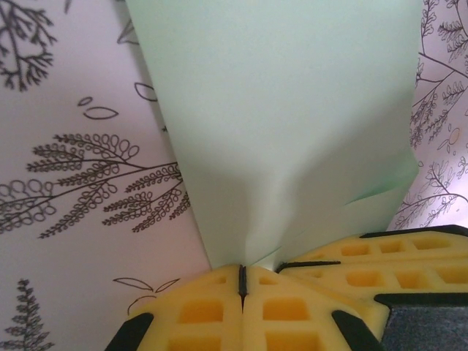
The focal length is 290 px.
Looking at the image, how far left or right of the fingertips is the paper sheet at pixel <278, 110>? Reply in plain English. Answer: About 0.4 inches right.
In the gripper's frame of reference, is the paper sheet at pixel <278, 110> up or down from the jaws' axis, and how much? Reply in plain English. Answer: That's 2.1 inches up, gripper frame.
fingertips to the paper sheet at pixel <278, 110>, forward component along the approach axis only? Reply in plain English. Answer: Something like 0.4 inches.
